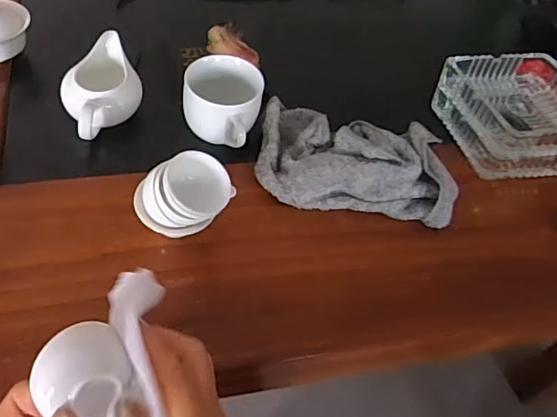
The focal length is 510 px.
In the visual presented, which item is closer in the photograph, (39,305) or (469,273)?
(39,305)

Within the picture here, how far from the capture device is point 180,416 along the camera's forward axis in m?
0.27

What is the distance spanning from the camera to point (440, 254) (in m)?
0.48

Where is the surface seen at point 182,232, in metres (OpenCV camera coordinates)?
(-0.079, 0.019, 0.414)

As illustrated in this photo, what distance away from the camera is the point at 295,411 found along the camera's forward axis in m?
1.02

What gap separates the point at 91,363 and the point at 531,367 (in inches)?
45.03

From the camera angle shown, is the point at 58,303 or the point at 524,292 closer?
the point at 58,303

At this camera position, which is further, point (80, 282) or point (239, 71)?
point (239, 71)

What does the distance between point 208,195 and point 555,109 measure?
390 mm

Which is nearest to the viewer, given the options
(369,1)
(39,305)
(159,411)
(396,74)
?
(159,411)

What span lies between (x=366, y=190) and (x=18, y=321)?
30.7 centimetres

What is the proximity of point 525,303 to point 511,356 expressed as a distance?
820 millimetres

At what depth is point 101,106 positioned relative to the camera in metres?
0.46

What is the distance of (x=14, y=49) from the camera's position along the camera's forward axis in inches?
20.28

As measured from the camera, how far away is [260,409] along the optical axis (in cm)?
101.4

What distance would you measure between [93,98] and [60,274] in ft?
0.55

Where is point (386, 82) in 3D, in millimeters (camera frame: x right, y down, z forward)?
(127, -154, 634)

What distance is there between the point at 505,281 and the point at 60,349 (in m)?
0.36

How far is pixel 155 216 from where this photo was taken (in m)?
0.40

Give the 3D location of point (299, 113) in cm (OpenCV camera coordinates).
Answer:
(1.9, -9.8, 52.8)

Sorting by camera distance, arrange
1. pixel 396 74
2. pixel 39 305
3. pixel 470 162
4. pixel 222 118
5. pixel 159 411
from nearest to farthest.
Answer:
pixel 159 411, pixel 39 305, pixel 222 118, pixel 470 162, pixel 396 74

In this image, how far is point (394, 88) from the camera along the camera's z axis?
62.7 centimetres

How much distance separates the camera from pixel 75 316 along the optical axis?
0.39 meters
